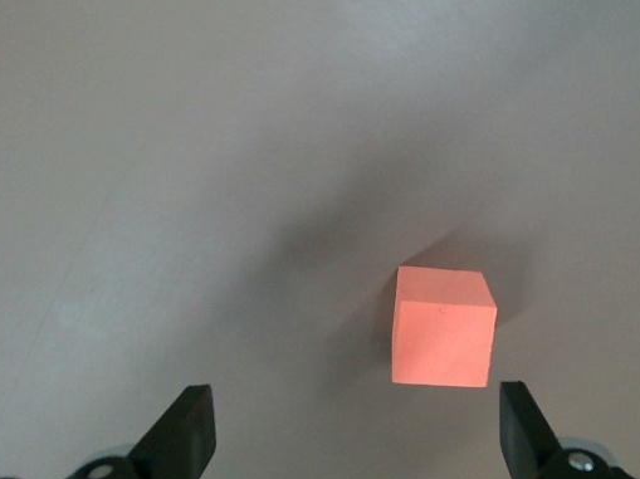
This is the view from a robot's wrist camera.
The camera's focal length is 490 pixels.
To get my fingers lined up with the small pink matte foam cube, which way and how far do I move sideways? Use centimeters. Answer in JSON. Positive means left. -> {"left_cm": -4.7}
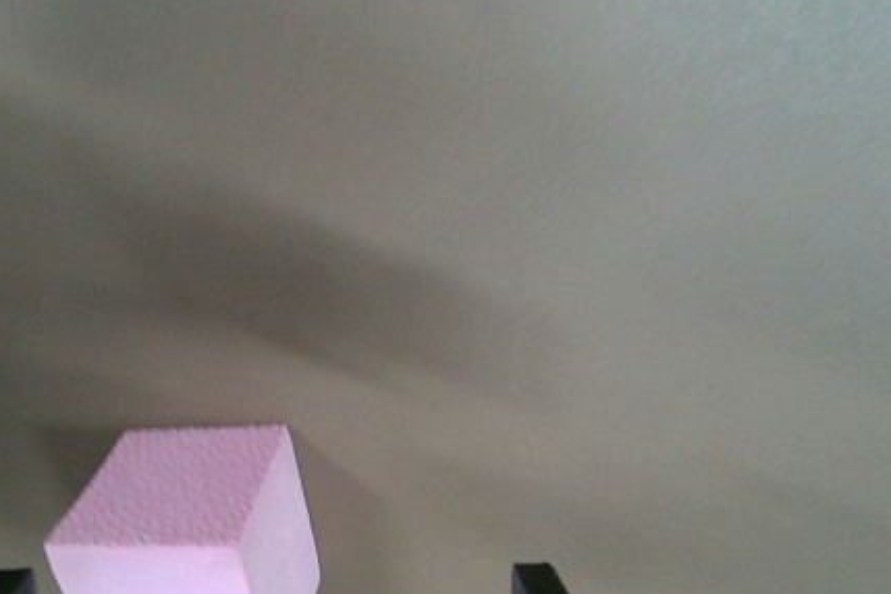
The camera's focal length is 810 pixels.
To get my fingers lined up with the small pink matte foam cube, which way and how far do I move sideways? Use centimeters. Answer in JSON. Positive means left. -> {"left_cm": 2.8}
